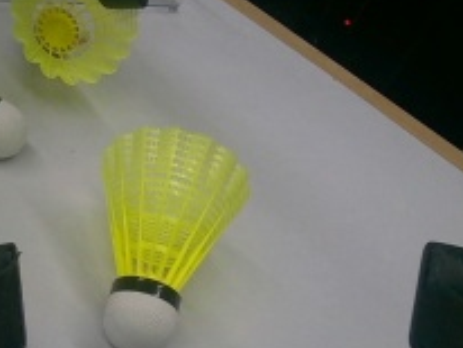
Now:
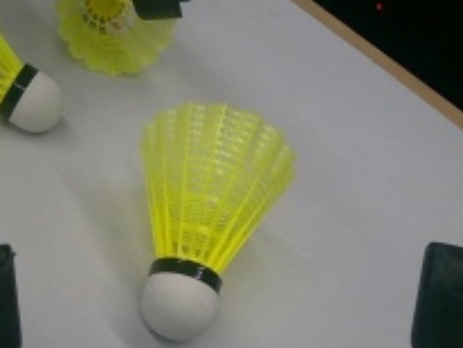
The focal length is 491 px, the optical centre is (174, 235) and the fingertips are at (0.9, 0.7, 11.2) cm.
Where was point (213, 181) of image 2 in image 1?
[169, 202]
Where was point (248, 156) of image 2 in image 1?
[202, 176]
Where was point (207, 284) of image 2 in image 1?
[167, 301]
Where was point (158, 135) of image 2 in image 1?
[116, 159]
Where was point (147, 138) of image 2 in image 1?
[106, 161]
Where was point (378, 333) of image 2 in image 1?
[350, 342]
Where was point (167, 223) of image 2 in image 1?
[127, 242]
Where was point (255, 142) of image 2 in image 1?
[208, 163]
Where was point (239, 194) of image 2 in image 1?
[195, 213]
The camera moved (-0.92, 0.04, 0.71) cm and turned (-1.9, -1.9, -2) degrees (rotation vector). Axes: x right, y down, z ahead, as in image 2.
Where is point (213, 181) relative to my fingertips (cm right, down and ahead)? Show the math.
Same point in image 1: (169, 202)
Lens distortion: small
Without the rotation = (169, 202) rotated by (1.9, 1.9, 2) degrees = (187, 186)
Parallax in x = 187 − 213 = -26 px
Pixels from centre = 187 − 174 = 13 px
Depth = (focal length × move right − pixels from centre × move ahead) ÷ parallax = (491 × (-0.92) − 13 × 0.71) ÷ (-26) = (-451.72 − 9.23) ÷ (-26) = -460.95 ÷ (-26) = 17.7 cm
Right of the camera = (x − centre x) × depth ÷ focal length = (213 − 174) × 17.7 ÷ 491 = 1.4 cm
Down from the camera = (y − centre y) × depth ÷ focal length = (181 − 235) × 17.7 ÷ 491 = -1.9 cm
From the fingertips = (right, down, depth) − fingertips = (1.4, -1.9, 17.7) − (0.9, 0.7, 11.2) = (0.5, -2.6, 6.5) cm
If I closed now, would that point be between the fingertips? no
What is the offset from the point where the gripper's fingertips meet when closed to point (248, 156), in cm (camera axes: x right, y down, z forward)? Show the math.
Same point in image 1: (202, 176)
Lens distortion: small
Without the rotation = (202, 176) rotated by (1.9, 1.9, 2) degrees = (221, 161)
Parallax in x = 221 − 248 = -27 px
Pixels from centre = 221 − 174 = 47 px
Depth = (focal length × move right − pixels from centre × move ahead) ÷ parallax = (491 × (-0.92) − 47 × 0.71) ÷ (-27) = (-451.72 − 33.37) ÷ (-27) = -485.09 ÷ (-27) = 18.0 cm
Right of the camera = (x − centre x) × depth ÷ focal length = (248 − 174) × 18.0 ÷ 491 = 2.7 cm
Down from the camera = (y − centre y) × depth ÷ focal length = (156 − 235) × 18.0 ÷ 491 = -2.9 cm
From the fingertips = (right, down, depth) − fingertips = (2.7, -2.9, 18.0) − (0.9, 0.7, 11.2) = (1.8, -3.6, 6.8) cm
If I closed now, would that point be between the fingertips? no
